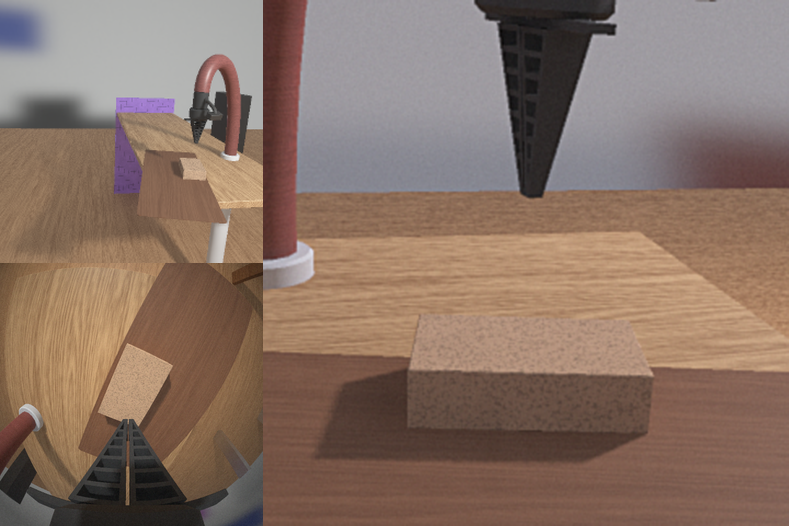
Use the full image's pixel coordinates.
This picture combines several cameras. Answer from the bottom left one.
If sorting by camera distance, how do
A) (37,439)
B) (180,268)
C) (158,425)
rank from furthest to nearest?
(37,439), (158,425), (180,268)

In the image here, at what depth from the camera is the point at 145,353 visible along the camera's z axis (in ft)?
0.680

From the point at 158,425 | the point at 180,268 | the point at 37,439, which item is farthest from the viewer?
the point at 37,439

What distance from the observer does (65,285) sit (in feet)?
0.579

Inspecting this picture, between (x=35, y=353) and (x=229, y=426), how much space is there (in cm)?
226.8

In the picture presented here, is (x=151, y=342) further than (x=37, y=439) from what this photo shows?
No

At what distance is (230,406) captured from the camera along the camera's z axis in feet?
4.562

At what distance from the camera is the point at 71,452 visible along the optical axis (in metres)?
0.371

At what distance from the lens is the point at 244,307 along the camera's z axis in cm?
18.5

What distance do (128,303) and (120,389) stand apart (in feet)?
0.553

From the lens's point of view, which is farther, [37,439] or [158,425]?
[37,439]

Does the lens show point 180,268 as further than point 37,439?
No

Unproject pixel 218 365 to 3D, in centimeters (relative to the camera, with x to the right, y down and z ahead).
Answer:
(21.0, -6.4, 25.4)

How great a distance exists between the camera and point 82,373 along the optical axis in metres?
0.261

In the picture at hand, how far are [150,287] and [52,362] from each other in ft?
0.877

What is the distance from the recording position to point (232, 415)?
1458 mm

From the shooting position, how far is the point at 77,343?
23.5 centimetres

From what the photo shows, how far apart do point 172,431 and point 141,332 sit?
25.8 cm

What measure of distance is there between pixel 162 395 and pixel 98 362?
0.158 m

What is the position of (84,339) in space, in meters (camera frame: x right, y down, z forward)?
(-0.097, -0.111, 0.232)

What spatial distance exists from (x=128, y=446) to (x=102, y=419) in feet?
0.375

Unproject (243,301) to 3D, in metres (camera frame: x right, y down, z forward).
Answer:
(0.302, -0.233, 0.178)

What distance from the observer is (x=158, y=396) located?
28.4cm
